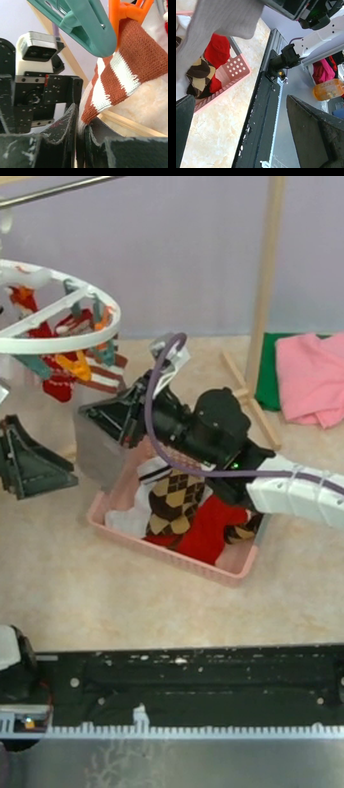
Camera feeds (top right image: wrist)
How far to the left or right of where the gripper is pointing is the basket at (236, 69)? 1.2 centimetres to the left.
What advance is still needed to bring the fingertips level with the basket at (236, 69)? About 24.8 centimetres.
